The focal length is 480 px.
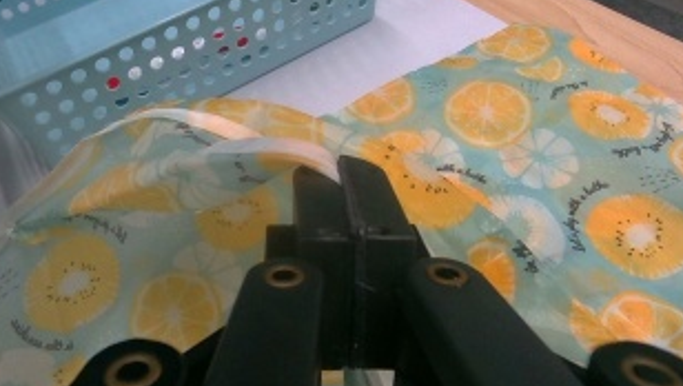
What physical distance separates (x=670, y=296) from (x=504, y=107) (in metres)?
0.134

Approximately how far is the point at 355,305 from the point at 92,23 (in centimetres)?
42.5

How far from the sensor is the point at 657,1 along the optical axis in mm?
1412

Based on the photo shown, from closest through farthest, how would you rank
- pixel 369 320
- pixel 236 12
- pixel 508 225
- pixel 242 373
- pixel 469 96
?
1. pixel 242 373
2. pixel 369 320
3. pixel 508 225
4. pixel 236 12
5. pixel 469 96

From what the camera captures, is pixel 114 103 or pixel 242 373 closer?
pixel 242 373

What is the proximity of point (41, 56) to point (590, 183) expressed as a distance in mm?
417

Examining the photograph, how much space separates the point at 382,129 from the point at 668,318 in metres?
0.174

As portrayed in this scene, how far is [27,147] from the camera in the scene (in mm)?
322

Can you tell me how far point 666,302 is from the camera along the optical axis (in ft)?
0.805

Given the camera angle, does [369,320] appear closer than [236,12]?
Yes

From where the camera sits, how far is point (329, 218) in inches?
3.46

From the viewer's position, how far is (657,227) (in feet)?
0.868

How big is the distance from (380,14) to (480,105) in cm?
13.0

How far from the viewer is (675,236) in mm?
261

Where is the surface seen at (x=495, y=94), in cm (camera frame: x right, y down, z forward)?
(9.8, -6.4, 32.0)

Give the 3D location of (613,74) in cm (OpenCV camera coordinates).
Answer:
(17.5, -7.8, 32.8)

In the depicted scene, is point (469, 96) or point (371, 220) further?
point (469, 96)

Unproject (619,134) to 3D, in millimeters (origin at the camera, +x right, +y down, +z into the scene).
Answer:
(160, -34, 294)

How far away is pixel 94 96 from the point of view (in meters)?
0.275

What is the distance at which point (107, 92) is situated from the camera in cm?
27.8

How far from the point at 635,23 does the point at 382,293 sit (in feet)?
1.383

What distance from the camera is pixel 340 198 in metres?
0.097

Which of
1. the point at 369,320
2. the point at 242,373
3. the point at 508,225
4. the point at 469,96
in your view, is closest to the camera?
the point at 242,373
